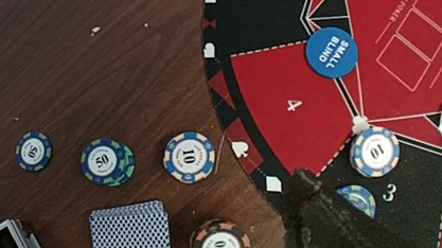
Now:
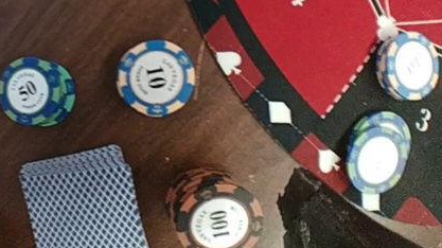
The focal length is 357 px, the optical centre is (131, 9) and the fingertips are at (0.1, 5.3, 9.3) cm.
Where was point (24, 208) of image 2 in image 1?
[90, 239]
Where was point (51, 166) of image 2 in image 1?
[113, 212]
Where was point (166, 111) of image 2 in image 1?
[194, 179]
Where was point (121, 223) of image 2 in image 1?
out of view
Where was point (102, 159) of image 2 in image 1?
[148, 208]
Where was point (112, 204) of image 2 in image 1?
[152, 238]
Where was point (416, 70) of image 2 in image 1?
[378, 154]
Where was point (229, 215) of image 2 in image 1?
[227, 244]
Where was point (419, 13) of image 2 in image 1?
[389, 112]
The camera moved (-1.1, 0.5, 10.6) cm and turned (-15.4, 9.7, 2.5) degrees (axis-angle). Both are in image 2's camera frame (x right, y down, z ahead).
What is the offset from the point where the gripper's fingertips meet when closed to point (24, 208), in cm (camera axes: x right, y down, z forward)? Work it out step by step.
Same point in image 1: (90, 239)
Lens distortion: too large to triangulate
Depth ≈ 19.3 cm
Right of the camera ≈ -6.7 cm
Down from the camera ≈ 12.4 cm
Offset = (right, down, depth) − fingertips = (-6.7, 12.4, 19.3) − (0.1, 5.3, 9.3) = (-6.8, 7.1, 10.0) cm
Between the fingers? no
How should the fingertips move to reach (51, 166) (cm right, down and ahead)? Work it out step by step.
Same point in image 1: (113, 212)
Lens distortion: too large to triangulate
Depth ≈ 18.7 cm
Right of the camera ≈ -4.6 cm
Down from the camera ≈ 9.0 cm
Offset = (right, down, depth) − fingertips = (-4.6, 9.0, 18.7) − (0.1, 5.3, 9.3) = (-4.7, 3.7, 9.4) cm
Between the fingers? no
